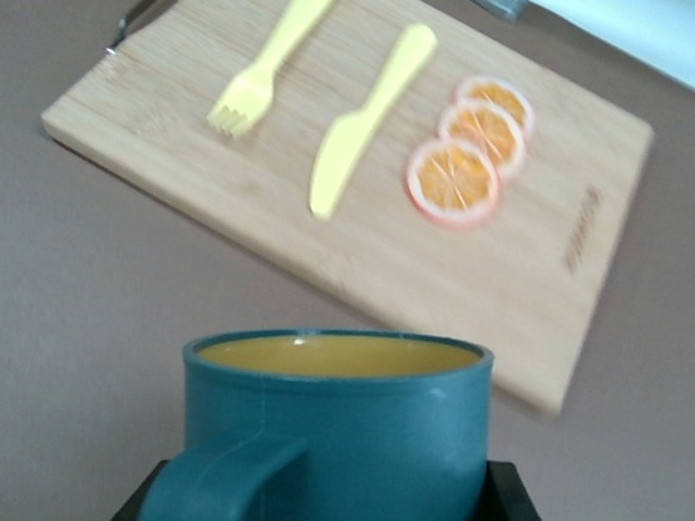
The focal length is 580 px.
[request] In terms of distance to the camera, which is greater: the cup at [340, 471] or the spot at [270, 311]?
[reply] spot at [270, 311]
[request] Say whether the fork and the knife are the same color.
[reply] Yes, both are pale yellow.
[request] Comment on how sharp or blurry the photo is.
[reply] The photo is somewhat soft and blurry overall.
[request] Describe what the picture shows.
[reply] A blue mug with a yellow interior is in the foreground, and behind it a wooden cutting board holds a yellow fork, a yellow knife and three citrus slices on a gray surface.
